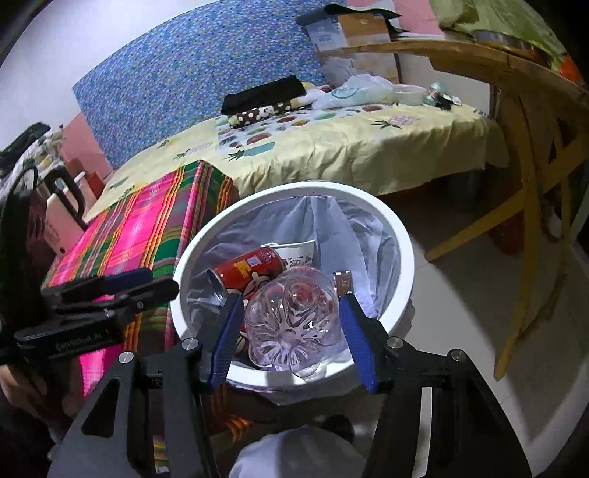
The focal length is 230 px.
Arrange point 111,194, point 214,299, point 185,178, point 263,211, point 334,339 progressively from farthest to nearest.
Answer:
point 111,194
point 185,178
point 263,211
point 214,299
point 334,339

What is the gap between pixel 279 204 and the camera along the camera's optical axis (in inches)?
11.81

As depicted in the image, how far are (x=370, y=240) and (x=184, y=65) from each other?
4.847ft

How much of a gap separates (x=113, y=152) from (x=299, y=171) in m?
1.480

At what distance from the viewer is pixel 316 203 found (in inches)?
11.32

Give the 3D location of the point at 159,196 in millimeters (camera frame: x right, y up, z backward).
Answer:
(-267, 99, -412)

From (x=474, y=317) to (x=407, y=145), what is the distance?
0.584 meters

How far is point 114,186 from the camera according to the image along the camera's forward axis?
37.81 inches

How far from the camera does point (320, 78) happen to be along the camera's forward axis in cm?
117.4

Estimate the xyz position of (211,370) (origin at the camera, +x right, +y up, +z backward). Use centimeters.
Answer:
(-2.6, -4.3, -6.6)

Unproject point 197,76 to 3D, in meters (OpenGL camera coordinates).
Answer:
(-0.551, 1.025, -1.028)

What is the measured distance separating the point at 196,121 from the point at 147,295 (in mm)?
1455

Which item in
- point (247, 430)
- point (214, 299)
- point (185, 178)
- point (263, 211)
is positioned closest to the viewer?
point (247, 430)

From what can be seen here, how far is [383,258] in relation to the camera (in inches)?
9.00

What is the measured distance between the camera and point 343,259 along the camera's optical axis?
0.309 m

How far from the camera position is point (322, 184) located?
0.274 metres

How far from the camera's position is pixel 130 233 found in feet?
1.120

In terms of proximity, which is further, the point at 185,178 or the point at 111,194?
the point at 111,194

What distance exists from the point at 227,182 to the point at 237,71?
1.066 m

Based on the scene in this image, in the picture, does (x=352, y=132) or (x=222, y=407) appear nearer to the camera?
(x=222, y=407)

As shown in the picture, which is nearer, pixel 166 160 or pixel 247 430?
pixel 247 430

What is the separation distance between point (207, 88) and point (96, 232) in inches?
45.76

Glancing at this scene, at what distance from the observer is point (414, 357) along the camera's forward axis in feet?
0.215
